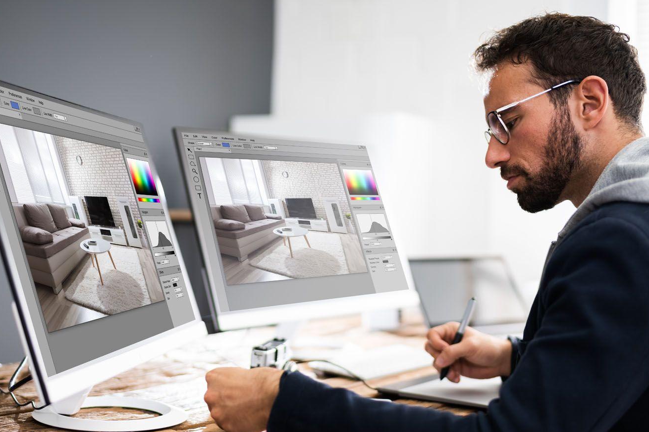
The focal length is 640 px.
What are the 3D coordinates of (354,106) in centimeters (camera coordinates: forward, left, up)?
(260, -12, 44)

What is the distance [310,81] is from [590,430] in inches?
86.0

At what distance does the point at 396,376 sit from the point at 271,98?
5.83 ft

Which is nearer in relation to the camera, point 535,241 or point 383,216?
point 383,216

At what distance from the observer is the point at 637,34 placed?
2.01 m

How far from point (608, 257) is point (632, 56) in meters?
0.57

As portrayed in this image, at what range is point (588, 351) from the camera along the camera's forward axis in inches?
28.0

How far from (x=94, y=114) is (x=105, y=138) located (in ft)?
0.15

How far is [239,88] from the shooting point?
270 cm

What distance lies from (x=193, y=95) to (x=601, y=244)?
6.60 ft

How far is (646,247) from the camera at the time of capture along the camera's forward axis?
735mm

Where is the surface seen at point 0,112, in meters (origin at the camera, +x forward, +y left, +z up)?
(0.88, 0.44, 0.14)

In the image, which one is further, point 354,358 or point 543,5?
point 543,5

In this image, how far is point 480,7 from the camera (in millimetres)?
2315

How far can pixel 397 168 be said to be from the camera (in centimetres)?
225

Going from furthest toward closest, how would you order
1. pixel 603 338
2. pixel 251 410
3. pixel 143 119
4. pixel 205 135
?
pixel 143 119 → pixel 205 135 → pixel 251 410 → pixel 603 338

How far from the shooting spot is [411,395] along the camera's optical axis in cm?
116

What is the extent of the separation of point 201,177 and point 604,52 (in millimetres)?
788

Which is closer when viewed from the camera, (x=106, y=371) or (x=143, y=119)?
(x=106, y=371)

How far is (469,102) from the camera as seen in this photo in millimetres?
2342

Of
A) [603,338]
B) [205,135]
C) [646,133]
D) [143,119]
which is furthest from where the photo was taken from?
[143,119]

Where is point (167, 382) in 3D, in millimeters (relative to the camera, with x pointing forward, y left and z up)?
(1259, 311, -331)

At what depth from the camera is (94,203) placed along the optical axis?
1.02 meters
